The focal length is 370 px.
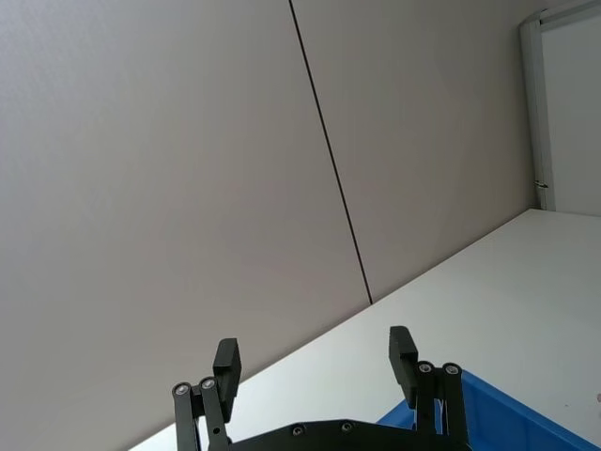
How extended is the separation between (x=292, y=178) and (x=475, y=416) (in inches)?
13.33

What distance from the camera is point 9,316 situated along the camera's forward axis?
369 mm

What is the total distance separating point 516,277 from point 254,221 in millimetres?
405

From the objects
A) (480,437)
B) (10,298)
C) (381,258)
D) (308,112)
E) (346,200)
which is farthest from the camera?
(381,258)

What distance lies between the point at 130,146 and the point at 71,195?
3.16 inches

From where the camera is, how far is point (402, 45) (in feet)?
1.843

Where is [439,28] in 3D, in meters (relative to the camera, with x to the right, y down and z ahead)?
(0.219, -0.306, 0.586)

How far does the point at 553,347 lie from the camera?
0.412 metres

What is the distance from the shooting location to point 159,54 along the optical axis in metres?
0.412

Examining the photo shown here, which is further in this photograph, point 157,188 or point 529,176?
point 529,176

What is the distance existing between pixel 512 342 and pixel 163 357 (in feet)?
1.378

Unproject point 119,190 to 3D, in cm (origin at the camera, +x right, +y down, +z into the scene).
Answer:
(-20.1, -3.3, 40.7)

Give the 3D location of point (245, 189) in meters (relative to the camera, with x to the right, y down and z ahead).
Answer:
(-0.073, -0.040, 0.478)

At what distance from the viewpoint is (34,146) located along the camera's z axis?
1.200 ft

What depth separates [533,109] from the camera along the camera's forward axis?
2.206 ft

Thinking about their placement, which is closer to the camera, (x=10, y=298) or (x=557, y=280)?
(x=10, y=298)

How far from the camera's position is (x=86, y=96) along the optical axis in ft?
1.258

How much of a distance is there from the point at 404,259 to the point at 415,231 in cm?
5.2

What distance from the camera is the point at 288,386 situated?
1.523ft

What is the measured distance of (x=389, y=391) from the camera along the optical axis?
417 millimetres

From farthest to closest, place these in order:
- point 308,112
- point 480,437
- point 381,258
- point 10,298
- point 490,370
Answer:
1. point 381,258
2. point 308,112
3. point 490,370
4. point 10,298
5. point 480,437

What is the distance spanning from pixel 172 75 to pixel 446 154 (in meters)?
0.456

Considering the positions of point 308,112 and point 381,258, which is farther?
point 381,258
